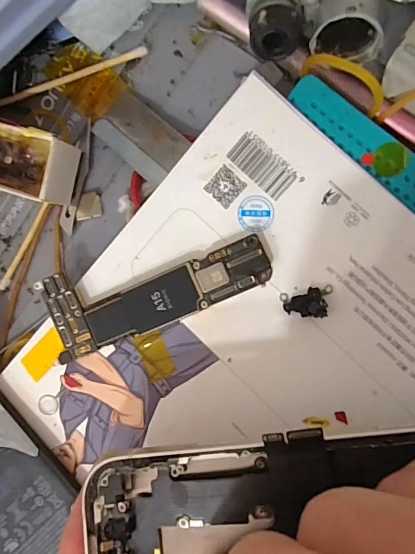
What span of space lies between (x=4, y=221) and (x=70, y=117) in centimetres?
4.7

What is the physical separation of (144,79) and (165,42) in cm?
1.5

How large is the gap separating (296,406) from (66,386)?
8.0 cm

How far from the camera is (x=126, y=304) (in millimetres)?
129

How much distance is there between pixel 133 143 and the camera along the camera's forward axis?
0.446 feet

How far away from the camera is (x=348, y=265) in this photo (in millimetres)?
121

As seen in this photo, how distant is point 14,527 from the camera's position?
0.139 meters

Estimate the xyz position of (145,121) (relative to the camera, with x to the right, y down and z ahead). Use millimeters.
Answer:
(-22, -54, 137)

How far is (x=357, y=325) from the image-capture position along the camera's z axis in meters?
0.122

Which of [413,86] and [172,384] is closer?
[413,86]

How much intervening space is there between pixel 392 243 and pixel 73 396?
11.9 cm

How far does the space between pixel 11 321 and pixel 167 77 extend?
4.22 inches

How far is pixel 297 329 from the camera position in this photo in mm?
126

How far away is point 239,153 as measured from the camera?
123 mm

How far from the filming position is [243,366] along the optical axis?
129 mm

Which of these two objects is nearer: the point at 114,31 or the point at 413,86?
the point at 413,86

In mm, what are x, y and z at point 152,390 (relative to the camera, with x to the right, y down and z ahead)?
(-19, 39, 135)

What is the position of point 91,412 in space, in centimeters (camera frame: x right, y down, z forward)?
(-4.1, 4.8, 13.9)

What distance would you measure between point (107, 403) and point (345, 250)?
0.314 feet

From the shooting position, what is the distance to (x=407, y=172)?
11.7 centimetres
